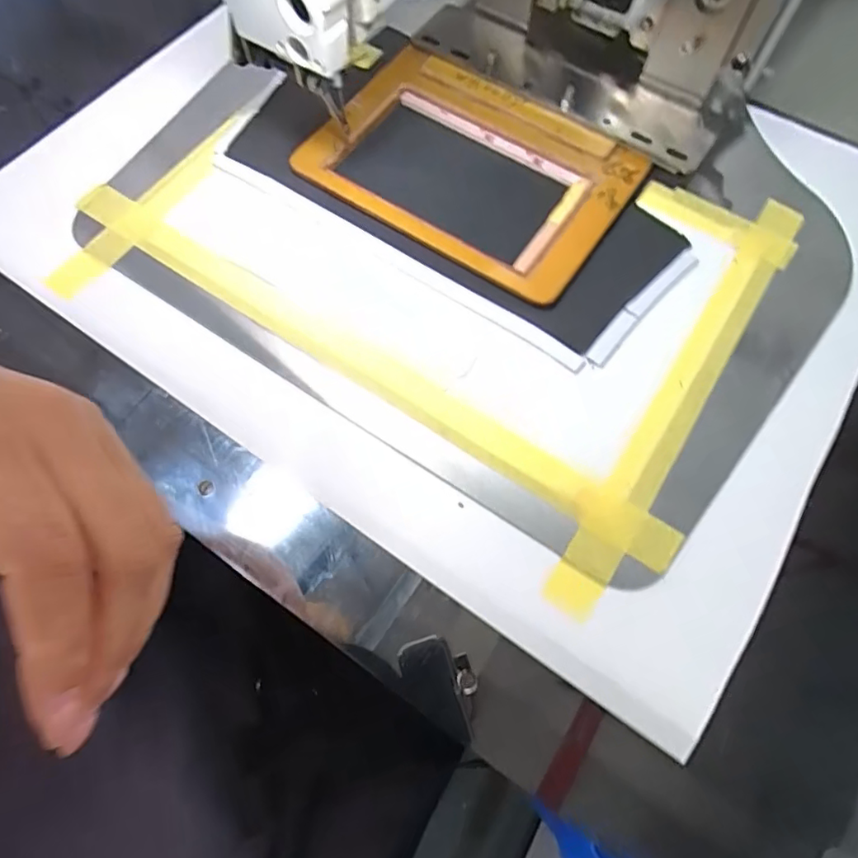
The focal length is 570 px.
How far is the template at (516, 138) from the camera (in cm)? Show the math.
Endpoints: (348, 101), (601, 240)
True span ≈ 18.4 cm
Apparent span = √((601 - 348)² + (240 - 101)²) = 289 px
Distance = focal length · true span / apparent span = 570 · 18.4 / 289 = 36.3 cm
